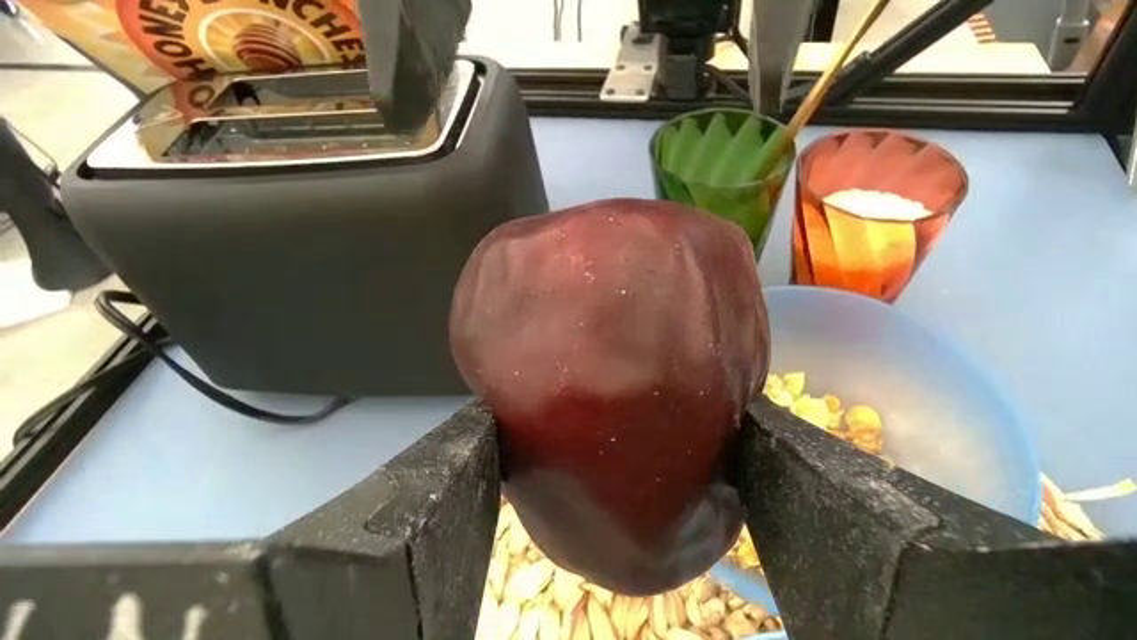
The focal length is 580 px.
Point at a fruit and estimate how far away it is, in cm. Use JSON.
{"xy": [610, 329], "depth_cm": 8.2}
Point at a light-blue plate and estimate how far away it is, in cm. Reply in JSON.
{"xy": [871, 356], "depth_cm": 31.0}
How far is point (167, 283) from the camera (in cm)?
31.2
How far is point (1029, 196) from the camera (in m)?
0.449
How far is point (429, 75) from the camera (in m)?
0.126
